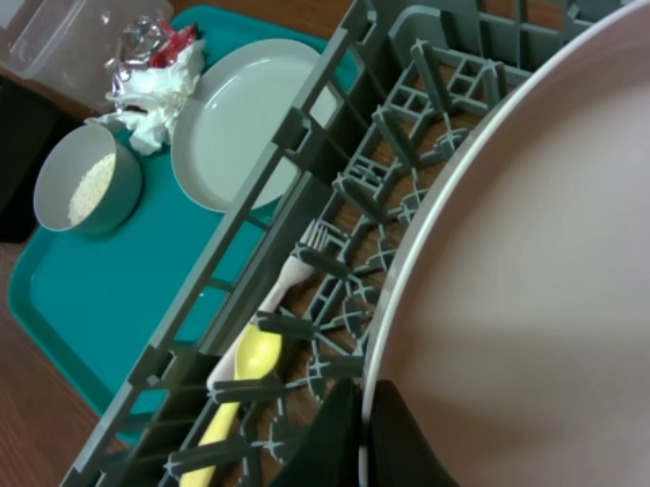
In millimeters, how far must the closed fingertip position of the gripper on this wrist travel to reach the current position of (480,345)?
42

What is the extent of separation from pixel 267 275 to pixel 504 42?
24.9 cm

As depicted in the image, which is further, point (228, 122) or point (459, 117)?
point (228, 122)

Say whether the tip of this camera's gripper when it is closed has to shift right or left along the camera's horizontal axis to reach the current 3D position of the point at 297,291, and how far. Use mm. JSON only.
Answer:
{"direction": "left", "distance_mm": 30}

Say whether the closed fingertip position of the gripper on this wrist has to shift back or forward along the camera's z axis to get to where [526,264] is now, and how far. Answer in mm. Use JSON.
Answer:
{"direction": "forward", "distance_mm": 23}

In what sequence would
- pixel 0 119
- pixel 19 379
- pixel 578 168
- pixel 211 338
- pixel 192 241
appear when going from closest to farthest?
1. pixel 578 168
2. pixel 211 338
3. pixel 192 241
4. pixel 19 379
5. pixel 0 119

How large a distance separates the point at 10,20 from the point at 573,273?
85.5 cm

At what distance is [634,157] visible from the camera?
11.7 cm

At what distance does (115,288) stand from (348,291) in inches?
10.58

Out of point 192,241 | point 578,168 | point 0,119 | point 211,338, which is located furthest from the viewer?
point 0,119

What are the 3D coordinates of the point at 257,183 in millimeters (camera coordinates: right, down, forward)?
(-45, -41, 305)

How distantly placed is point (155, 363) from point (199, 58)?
0.323 meters

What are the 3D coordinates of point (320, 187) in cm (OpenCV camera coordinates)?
(-0.3, -4.5, 35.2)

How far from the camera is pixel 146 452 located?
34.9 centimetres

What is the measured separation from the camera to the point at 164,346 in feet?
1.017

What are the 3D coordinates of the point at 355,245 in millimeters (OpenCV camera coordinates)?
(25, 2, 356)

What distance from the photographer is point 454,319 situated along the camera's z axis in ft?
0.376

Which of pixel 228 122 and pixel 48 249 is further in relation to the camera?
pixel 48 249

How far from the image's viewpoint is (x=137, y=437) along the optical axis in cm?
34.7

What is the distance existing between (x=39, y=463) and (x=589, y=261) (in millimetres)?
538

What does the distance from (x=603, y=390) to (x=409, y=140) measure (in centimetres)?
22.4

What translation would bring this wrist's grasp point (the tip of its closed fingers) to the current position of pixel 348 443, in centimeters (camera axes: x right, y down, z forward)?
(-0.5, -0.4, -2.9)

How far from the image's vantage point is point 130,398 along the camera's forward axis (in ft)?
1.014

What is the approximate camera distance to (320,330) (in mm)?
346

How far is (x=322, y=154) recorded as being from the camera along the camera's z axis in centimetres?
34.3

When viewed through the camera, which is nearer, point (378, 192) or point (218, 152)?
point (378, 192)

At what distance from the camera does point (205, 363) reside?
347 mm
